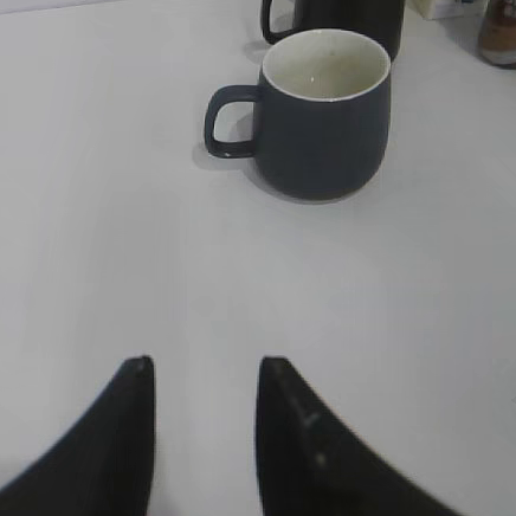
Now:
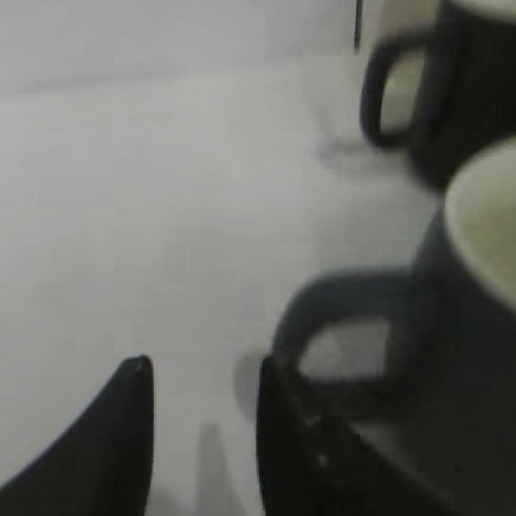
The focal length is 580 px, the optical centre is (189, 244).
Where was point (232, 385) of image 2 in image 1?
[187, 157]
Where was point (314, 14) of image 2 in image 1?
out of view
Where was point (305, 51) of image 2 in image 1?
out of view
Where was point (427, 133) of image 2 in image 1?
[295, 31]
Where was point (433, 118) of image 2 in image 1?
[297, 23]
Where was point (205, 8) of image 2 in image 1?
out of view
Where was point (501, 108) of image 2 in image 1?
[324, 16]
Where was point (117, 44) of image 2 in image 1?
out of view
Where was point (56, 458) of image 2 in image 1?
on the gripper
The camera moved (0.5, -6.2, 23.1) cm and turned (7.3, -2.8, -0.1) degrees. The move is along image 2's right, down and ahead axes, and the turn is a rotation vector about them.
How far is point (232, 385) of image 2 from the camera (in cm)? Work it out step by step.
In image 1: (187, 157)
Lens distortion: small
Corrected for the turn = (187, 157) rotated by (-7.3, 2.8, 0.1) degrees = (215, 232)
Disparity in y = 232 - 385 = -153 px
Pixels from centre = 232 - 244 = -12 px
Depth = (focal length · move down - pixels from centre · move ahead) / disparity = (580 · (-6.2) - (-12) · 23.1) / (-153) = (-3596 - (-277.2)) / (-153) = -3318.8 / (-153) = 21.7 cm
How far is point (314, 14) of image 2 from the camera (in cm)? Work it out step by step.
In image 1: out of view, so can't triangulate
Estimated depth ≈ 37.9 cm
